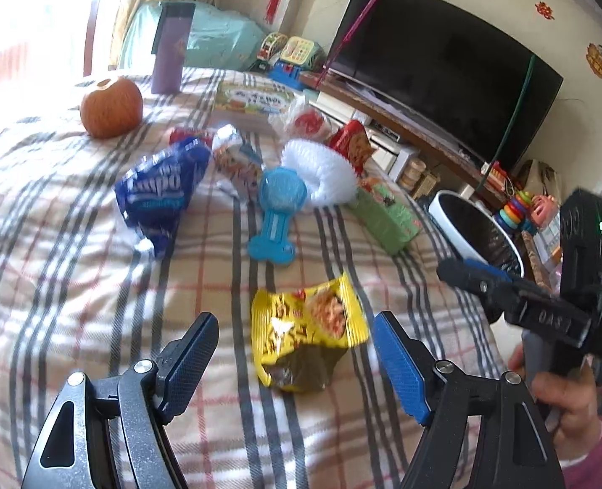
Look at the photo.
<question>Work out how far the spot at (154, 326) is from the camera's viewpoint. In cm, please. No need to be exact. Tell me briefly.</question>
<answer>Relative to the camera, the spot at (154, 326) sits at a depth of 14 centimeters.</answer>
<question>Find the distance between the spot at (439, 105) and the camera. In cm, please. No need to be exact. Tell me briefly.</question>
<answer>Measured from the camera, the spot at (439, 105) is 105 centimeters away.</answer>
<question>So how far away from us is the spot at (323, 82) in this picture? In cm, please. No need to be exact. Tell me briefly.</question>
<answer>The spot at (323, 82) appears at a camera distance of 121 centimeters.</answer>
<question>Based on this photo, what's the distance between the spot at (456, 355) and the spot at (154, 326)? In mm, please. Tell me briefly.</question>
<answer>From the spot at (456, 355) to the spot at (154, 326) it is 249 millimeters.</answer>
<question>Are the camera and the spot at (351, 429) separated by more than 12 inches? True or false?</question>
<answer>false</answer>
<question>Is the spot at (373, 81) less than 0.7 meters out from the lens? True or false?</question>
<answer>false</answer>
